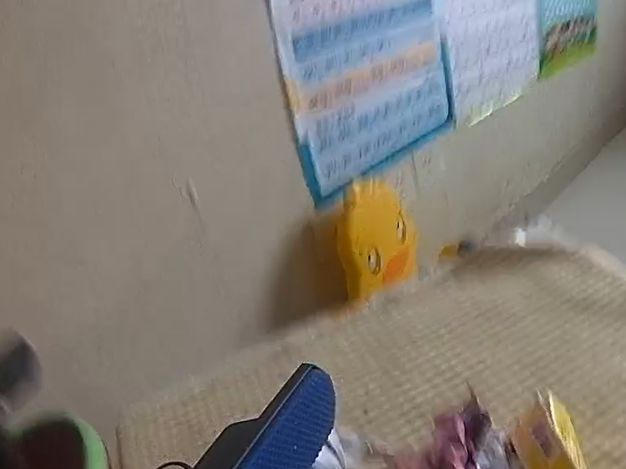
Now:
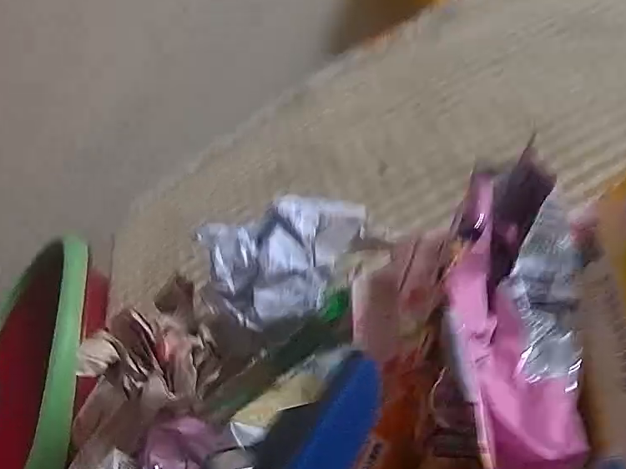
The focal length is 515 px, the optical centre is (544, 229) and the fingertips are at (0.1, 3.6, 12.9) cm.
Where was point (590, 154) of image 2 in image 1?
[504, 403]
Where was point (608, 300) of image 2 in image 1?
out of view
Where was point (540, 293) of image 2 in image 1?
out of view
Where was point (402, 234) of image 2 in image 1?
[396, 449]
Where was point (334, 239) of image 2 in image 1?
[354, 453]
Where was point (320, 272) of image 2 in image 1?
out of view
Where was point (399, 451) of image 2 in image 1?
out of view
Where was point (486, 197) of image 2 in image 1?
[460, 423]
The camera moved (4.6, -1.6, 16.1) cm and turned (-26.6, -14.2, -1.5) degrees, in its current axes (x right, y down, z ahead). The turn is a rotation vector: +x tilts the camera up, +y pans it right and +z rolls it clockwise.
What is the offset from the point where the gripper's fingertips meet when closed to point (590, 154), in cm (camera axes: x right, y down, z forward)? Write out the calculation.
In image 1: (504, 403)
Lens distortion: too large to triangulate
Depth ≈ 24.9 cm
Right of the camera = (x - centre x) · depth / focal length = (590 - 544) · 24.9 / 515 = 2.2 cm
Down from the camera = (y - centre y) · depth / focal length = (154 - 229) · 24.9 / 515 = -3.6 cm
From the fingertips = (right, down, depth) - fingertips = (2.2, -3.6, 24.9) - (0.1, 3.6, 12.9) = (2.1, -7.2, 12.0) cm
Would closing now pinch that exact spot? no
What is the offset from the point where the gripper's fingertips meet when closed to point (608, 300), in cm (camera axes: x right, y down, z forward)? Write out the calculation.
In image 1: out of view, so can't triangulate
Depth ≈ 16.9 cm
Right of the camera = (x - centre x) · depth / focal length = (608 - 544) · 16.9 / 515 = 2.1 cm
Down from the camera = (y - centre y) · depth / focal length = (300 - 229) · 16.9 / 515 = 2.3 cm
From the fingertips = (right, down, depth) - fingertips = (2.1, 2.3, 16.9) - (0.1, 3.6, 12.9) = (2.0, -1.3, 4.0) cm
Would closing now pinch that exact spot? no
